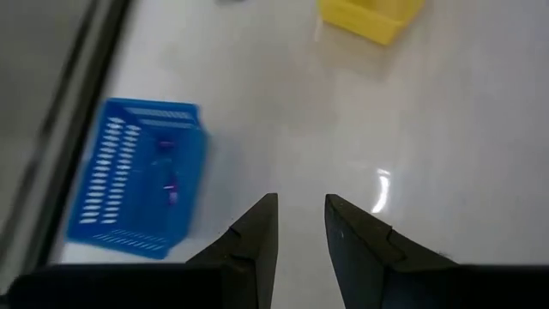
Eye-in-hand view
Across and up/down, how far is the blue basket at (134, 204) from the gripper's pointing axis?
Left: 17.9 cm / down: 10.8 cm
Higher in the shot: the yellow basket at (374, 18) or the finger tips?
The yellow basket at (374, 18)
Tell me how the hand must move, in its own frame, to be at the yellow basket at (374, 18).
Right: 8.7 cm / up: 9.2 cm / forward: 21.2 cm
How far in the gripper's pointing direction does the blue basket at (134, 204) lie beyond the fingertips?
18.9 cm
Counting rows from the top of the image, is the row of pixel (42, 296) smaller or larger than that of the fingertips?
Larger
